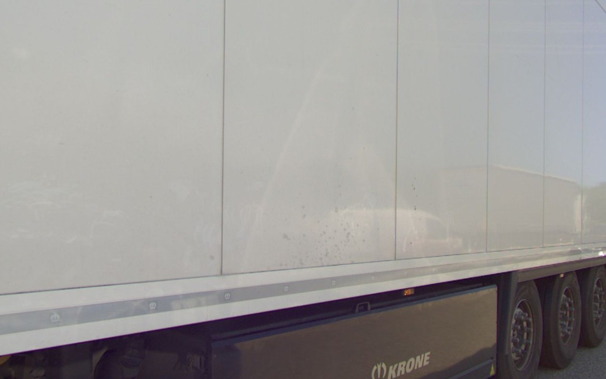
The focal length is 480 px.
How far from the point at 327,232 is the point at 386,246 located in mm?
488

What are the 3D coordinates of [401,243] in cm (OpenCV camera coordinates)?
(52, 28, 271)

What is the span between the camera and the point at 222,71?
4.91 ft

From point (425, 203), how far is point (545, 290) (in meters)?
2.89

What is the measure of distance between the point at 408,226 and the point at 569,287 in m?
3.27

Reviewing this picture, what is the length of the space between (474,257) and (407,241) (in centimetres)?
75

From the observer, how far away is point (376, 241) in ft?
8.28

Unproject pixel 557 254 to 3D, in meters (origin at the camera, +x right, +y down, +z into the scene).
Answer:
(2.30, 0.58, 4.80)

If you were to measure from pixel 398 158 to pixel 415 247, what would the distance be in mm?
504

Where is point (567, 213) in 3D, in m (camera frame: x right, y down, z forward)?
(2.45, 0.23, 4.95)

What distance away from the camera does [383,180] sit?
2.64m

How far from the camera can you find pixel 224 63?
1478mm

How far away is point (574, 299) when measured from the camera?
218 inches

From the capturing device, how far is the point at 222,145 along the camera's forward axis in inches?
62.6

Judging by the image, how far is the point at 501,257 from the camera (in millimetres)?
3737

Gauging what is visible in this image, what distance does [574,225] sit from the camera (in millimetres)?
5105

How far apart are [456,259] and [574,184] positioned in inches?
105

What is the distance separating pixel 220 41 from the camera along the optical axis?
1.42m
